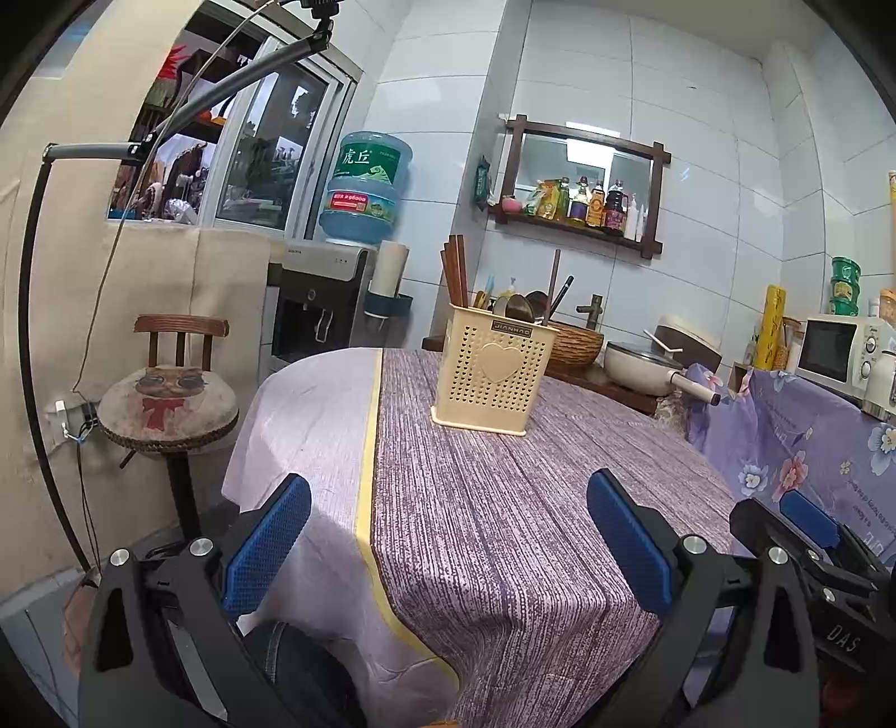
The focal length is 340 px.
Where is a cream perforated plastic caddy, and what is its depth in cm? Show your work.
Pixel: (493, 357)
Edges: (441, 363), (539, 384)
Apparent size = √((539 - 441)² + (384 - 363)²) = 100 px
Actual size ≈ 13.3 cm
Depth = focal length · actual size / apparent size = 340 · 13.3 / 100 = 45.2 cm
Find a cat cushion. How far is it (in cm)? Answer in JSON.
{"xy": [160, 407], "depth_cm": 45.6}
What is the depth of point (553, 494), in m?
0.325
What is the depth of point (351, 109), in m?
1.035
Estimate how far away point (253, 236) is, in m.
0.895
